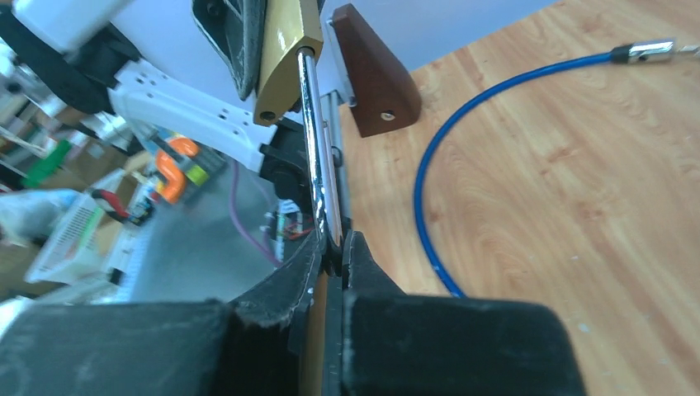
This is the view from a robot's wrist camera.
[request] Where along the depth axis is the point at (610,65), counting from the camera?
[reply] 47.5 cm
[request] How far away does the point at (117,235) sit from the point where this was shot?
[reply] 84.2 cm
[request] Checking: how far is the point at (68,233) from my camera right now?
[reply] 99.7 cm
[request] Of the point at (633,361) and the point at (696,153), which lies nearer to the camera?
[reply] the point at (633,361)
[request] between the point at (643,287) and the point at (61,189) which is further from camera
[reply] the point at (61,189)
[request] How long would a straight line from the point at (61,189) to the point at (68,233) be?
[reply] 207.8 cm
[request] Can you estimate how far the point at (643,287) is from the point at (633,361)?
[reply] 6.8 cm
